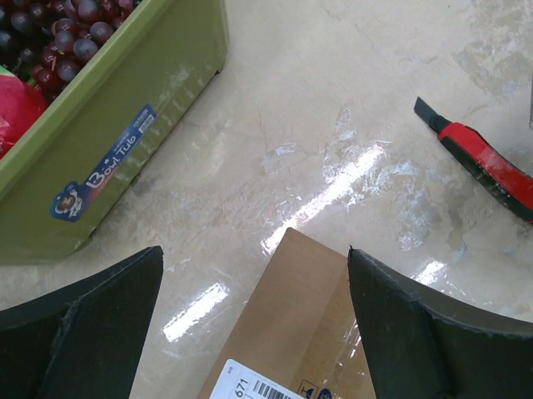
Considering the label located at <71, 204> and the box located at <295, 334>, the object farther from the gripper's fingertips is the label.
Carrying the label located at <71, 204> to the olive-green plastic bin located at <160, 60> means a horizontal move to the right in the frame.
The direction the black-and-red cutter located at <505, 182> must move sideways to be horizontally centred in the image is left.
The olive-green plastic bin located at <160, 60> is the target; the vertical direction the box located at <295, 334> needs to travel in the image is up.
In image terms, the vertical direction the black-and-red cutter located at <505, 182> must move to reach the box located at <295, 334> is down.
